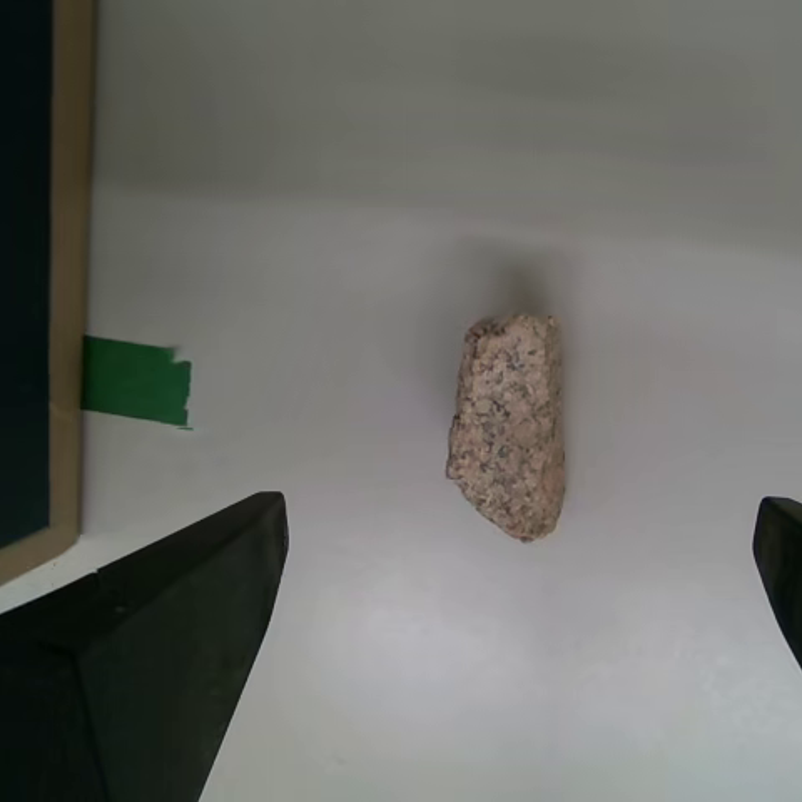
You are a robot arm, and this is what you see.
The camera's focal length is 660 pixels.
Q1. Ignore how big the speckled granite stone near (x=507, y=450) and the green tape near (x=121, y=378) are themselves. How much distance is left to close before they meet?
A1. ~3.9 inches

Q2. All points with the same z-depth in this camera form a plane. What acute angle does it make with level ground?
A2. ~17°

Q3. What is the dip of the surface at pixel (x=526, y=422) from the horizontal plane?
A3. ~39°

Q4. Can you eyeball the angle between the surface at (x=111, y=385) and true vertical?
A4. ~89°

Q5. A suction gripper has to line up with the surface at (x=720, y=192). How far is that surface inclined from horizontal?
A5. ~0°

